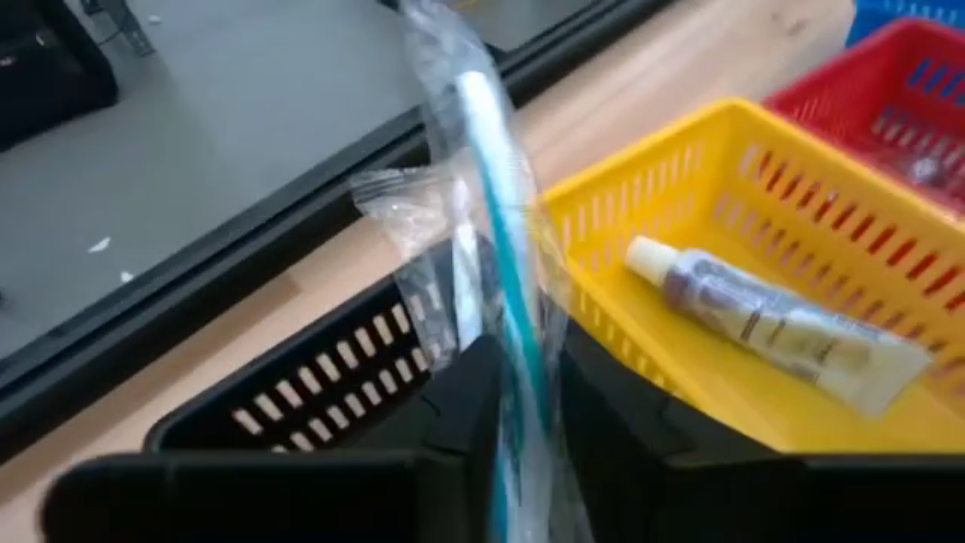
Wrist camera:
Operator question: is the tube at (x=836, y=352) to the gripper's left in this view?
no

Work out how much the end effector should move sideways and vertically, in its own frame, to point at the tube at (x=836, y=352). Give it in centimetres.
Go 10.8 cm to the right and 2.5 cm down.

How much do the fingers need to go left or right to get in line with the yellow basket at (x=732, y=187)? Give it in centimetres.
That's 9.5 cm to the right.

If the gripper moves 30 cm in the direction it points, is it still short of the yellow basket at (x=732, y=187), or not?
no

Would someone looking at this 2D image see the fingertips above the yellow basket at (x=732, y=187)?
No.

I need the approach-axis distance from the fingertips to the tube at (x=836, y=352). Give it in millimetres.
Close to 49 mm.

